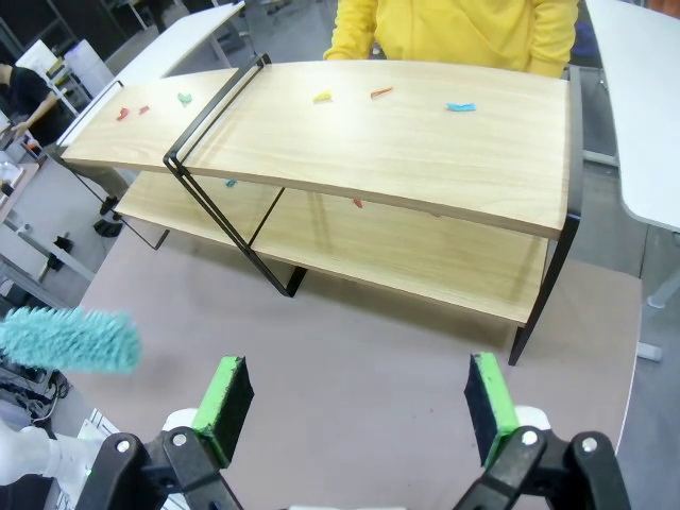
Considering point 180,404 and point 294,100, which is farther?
point 180,404

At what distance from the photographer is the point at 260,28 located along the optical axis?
9.931 feet

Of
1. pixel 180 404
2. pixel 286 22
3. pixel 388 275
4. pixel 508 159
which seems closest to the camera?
pixel 508 159

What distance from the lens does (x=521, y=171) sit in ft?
0.90

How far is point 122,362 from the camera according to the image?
1.689ft

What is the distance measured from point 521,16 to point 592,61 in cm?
167.0

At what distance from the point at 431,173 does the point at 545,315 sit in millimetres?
362

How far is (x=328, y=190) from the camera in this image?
1.120 ft

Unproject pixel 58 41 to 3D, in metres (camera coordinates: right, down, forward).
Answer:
(-3.007, -2.456, 2.930)

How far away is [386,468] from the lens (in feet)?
1.64

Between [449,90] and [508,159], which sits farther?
[449,90]

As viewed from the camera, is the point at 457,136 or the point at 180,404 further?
the point at 180,404

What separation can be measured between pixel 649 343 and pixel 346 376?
3.909 feet

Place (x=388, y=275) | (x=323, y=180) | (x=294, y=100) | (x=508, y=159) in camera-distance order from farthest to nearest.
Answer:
(x=388, y=275), (x=294, y=100), (x=323, y=180), (x=508, y=159)

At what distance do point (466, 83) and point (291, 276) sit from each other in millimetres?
498

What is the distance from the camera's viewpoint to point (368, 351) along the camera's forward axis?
61.4 centimetres

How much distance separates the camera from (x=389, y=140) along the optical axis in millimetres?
335

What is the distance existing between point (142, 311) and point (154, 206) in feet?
1.08

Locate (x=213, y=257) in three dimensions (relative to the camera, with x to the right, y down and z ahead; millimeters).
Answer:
(-291, -21, 901)

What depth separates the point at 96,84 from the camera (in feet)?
7.03

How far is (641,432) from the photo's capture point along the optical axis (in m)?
0.91

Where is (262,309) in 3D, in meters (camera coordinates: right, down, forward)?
(-0.140, 0.085, 0.751)

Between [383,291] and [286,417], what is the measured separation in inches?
10.60
